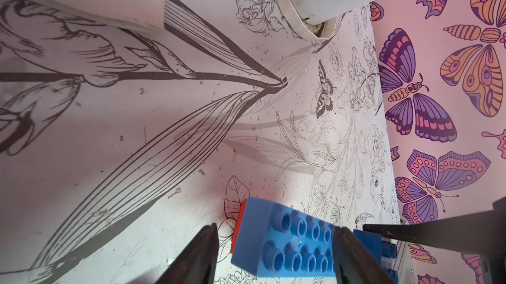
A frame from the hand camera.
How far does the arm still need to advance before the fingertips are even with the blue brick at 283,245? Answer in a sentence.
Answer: Counting only the direction the gripper points, the blue brick at 283,245 is ahead of the jaw tips by 0.005 meters.
